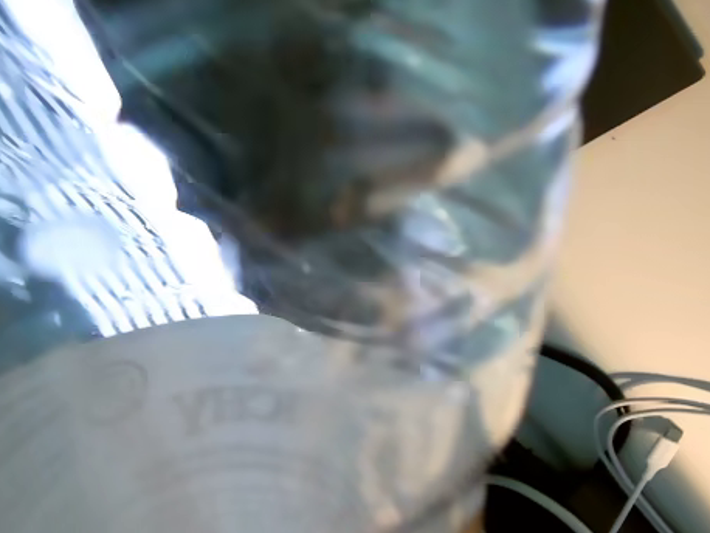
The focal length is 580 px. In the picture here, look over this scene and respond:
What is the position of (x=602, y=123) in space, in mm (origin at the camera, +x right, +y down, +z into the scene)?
(88, -50, 230)

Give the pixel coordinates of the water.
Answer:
(292, 166)

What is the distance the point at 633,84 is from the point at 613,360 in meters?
0.13

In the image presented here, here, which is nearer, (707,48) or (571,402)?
(707,48)

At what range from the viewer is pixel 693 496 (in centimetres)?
28.9

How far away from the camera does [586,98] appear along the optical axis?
0.752ft

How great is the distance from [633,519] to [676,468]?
3.6cm

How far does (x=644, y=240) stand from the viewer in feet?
0.80

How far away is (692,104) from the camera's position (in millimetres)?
205

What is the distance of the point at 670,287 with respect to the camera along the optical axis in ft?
0.81

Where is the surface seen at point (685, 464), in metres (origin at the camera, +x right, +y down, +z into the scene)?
(0.154, 0.094, 0.282)

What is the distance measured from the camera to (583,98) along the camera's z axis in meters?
0.23

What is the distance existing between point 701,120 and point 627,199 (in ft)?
0.13

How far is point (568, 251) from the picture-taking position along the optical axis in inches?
10.57

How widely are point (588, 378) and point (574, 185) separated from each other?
9.9cm

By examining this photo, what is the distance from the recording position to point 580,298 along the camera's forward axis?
0.28 meters
